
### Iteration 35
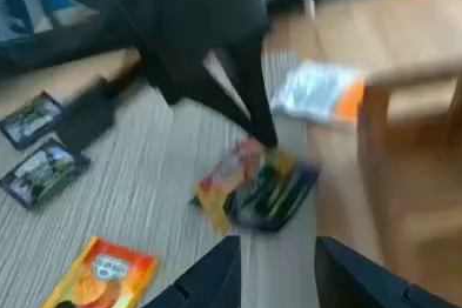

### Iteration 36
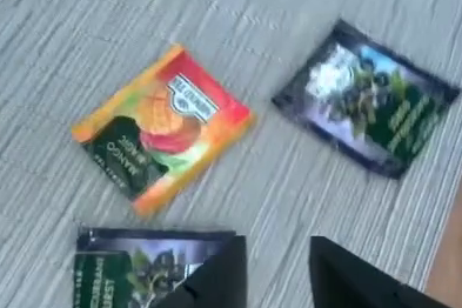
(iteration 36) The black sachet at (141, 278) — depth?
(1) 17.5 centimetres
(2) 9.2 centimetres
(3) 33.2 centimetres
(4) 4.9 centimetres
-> (1) 17.5 centimetres

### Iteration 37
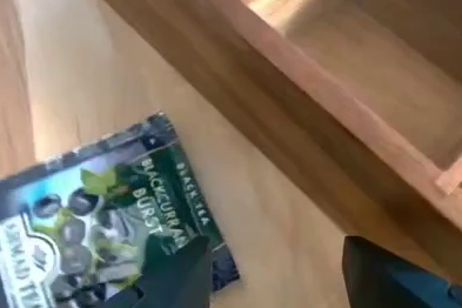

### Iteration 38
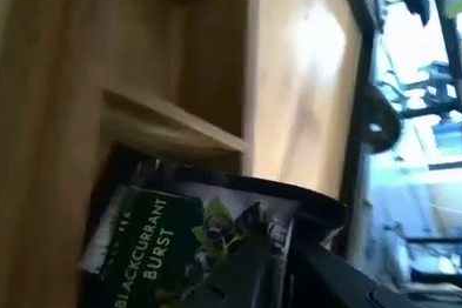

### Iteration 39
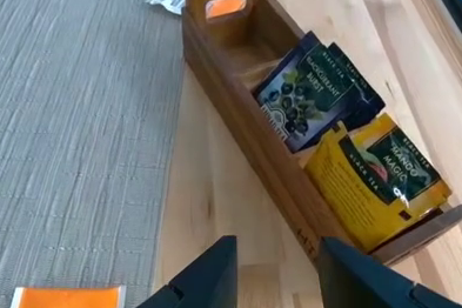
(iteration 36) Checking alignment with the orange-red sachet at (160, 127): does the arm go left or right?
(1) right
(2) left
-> (2) left

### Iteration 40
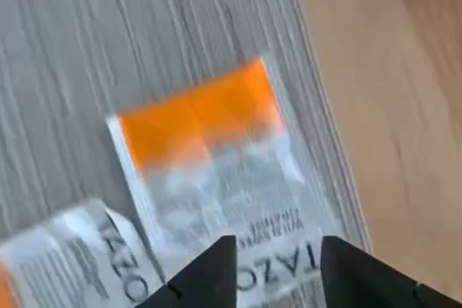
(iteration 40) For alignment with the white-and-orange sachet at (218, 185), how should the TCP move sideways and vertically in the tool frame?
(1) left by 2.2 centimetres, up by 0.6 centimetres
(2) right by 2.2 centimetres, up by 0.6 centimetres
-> (1) left by 2.2 centimetres, up by 0.6 centimetres
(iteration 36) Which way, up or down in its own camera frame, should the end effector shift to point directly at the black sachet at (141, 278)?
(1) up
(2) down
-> (2) down
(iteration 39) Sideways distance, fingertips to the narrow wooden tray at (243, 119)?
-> left by 1.4 centimetres
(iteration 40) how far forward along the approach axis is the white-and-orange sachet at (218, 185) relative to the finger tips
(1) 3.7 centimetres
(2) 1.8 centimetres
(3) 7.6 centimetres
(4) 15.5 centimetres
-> (1) 3.7 centimetres
